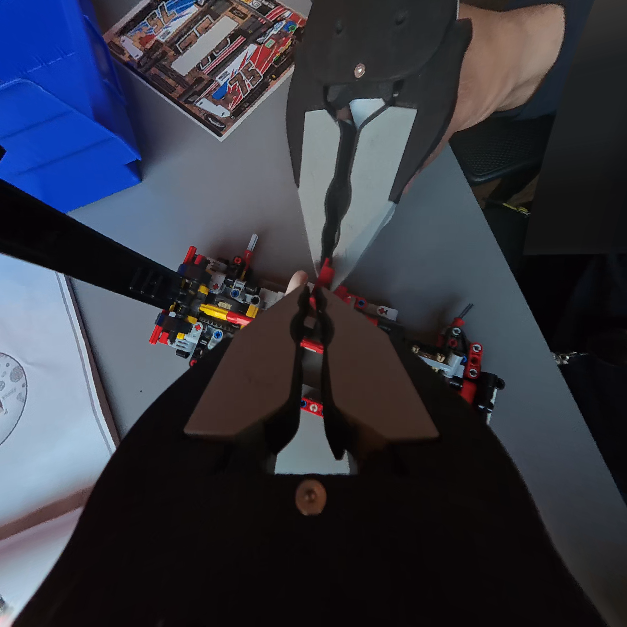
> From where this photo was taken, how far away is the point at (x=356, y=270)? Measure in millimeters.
In this image, the depth of the point at (x=356, y=270) is roughly 217 mm.
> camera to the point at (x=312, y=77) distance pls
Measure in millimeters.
From the viewpoint of this photo, the point at (x=312, y=77) is 143 mm away.
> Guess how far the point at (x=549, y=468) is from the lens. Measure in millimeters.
From the lens, the point at (x=549, y=468) is about 179 mm away.
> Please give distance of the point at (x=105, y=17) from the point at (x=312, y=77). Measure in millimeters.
Going straight from the point at (x=105, y=17) to the point at (x=312, y=77) covers 340 mm.
